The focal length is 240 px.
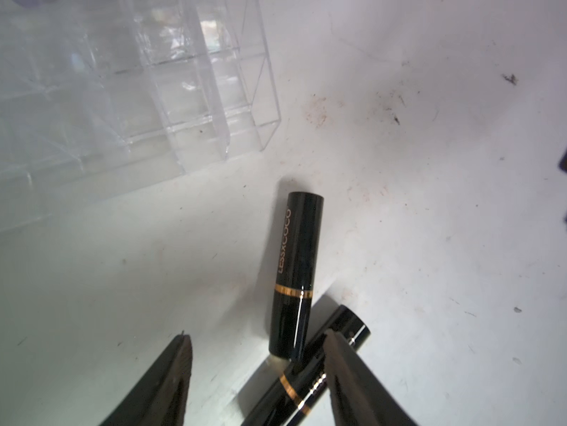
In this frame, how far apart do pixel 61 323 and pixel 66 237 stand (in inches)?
1.56

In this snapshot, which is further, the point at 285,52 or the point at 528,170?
the point at 528,170

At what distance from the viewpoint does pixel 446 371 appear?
163 millimetres

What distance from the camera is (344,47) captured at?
0.162 meters

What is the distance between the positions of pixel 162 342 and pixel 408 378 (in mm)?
146

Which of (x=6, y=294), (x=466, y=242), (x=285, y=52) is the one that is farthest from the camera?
(x=466, y=242)

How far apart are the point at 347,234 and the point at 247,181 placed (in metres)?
0.068

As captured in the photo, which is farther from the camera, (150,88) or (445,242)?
(445,242)

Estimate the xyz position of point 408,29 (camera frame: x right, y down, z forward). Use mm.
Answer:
(87, -122, 177)

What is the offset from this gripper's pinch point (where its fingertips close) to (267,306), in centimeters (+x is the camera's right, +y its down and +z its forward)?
(0.0, 0.0, 4.0)

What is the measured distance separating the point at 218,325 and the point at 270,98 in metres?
0.127

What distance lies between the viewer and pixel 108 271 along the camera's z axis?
0.377 feet

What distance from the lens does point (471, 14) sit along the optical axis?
0.194 metres

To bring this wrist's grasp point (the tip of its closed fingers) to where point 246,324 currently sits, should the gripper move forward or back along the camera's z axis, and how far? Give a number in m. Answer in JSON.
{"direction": "forward", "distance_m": 0.036}

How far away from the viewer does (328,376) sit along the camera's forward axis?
97 mm

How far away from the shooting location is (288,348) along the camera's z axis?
11.9 centimetres

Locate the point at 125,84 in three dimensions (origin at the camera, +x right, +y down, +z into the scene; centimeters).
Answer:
(-8.7, -6.6, 12.2)

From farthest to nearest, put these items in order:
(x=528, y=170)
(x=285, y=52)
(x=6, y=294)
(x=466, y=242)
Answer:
(x=528, y=170) > (x=466, y=242) > (x=285, y=52) > (x=6, y=294)

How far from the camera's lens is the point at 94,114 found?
0.382 ft

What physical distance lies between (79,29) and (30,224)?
0.101 m

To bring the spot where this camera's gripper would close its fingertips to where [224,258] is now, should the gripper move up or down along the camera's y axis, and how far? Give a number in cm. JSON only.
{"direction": "up", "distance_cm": 2.5}

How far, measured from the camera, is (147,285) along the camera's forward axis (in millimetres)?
119

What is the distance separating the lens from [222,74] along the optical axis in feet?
0.453

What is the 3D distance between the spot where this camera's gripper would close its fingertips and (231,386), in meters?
0.053

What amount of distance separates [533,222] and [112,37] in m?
0.299

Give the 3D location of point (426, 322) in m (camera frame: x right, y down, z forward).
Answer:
(0.089, 0.065, 0.161)

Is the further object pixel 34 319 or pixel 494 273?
pixel 494 273
